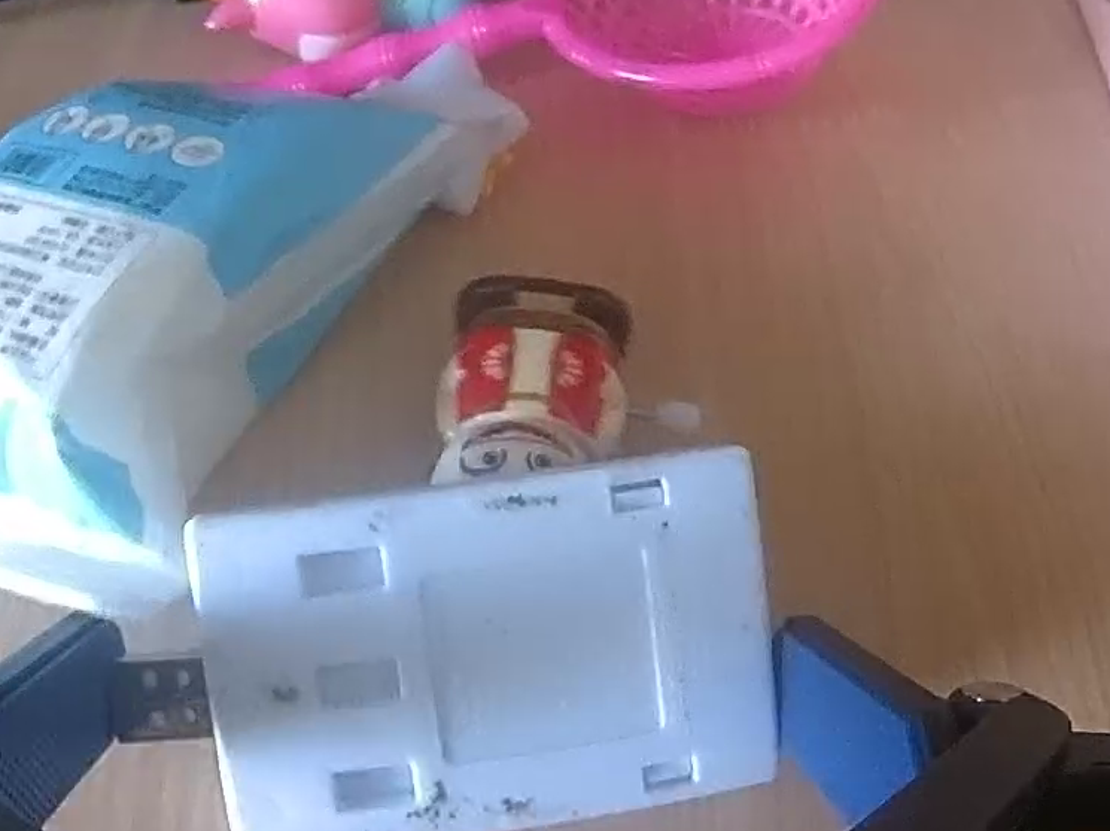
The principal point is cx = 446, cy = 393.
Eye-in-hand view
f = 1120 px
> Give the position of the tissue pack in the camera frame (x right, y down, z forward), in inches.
[-1.9, -0.2, 6.3]
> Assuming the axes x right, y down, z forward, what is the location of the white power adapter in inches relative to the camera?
[0.2, 1.4, 5.4]
